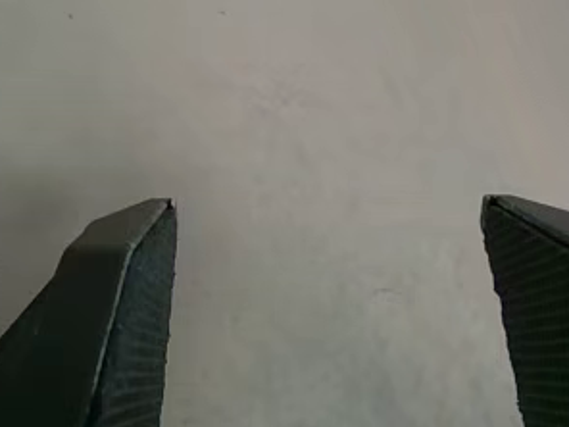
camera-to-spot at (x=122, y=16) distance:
14.2 centimetres
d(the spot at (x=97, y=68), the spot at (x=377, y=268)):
8.8 centimetres
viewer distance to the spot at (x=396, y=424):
17.2 centimetres
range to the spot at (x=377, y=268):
18.8 centimetres
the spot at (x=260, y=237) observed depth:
15.5 centimetres
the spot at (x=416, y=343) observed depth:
19.0 centimetres
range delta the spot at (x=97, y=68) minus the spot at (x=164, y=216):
2.5 centimetres
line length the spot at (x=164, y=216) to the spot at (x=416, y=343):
10.1 centimetres
